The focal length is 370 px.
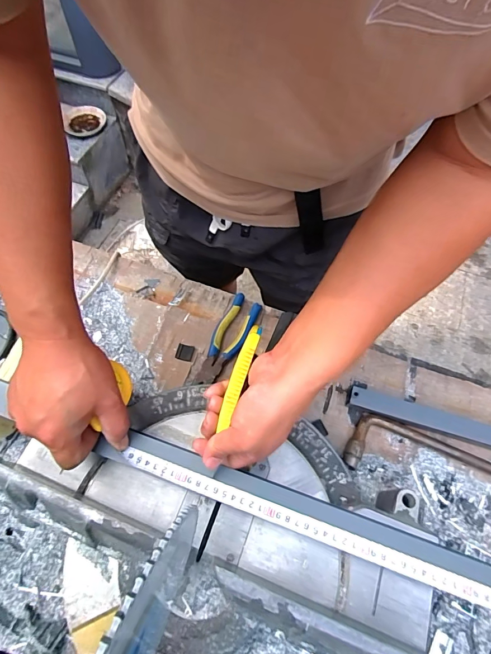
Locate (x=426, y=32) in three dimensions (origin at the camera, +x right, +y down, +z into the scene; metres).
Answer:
(0.095, -0.154, 0.192)

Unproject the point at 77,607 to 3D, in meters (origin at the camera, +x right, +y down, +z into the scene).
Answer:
(-0.168, 0.280, 0.366)

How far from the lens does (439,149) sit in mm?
301

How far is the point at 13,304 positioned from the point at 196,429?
0.237 meters

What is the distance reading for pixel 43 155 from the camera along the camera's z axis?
0.303 m

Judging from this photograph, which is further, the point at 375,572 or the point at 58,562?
the point at 58,562

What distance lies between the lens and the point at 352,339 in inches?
12.68

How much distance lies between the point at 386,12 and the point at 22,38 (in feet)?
0.867

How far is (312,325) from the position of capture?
1.101ft

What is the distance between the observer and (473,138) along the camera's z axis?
27.0 cm

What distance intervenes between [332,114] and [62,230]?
0.249 metres

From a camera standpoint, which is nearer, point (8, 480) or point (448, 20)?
point (448, 20)

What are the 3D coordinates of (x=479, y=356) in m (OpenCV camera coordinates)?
(0.864, 0.108, 1.356)

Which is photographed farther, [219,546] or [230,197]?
[230,197]

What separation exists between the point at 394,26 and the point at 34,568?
59.4cm

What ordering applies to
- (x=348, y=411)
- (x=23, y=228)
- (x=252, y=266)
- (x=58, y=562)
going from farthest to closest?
(x=252, y=266) > (x=348, y=411) > (x=58, y=562) > (x=23, y=228)

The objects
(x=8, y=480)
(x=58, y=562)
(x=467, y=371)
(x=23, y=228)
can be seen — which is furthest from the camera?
(x=467, y=371)

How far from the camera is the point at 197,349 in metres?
0.580

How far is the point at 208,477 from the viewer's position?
0.392 m

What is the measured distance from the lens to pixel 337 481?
1.469ft

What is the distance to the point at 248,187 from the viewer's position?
1.619ft

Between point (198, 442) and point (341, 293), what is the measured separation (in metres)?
0.222

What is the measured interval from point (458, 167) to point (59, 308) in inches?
14.24
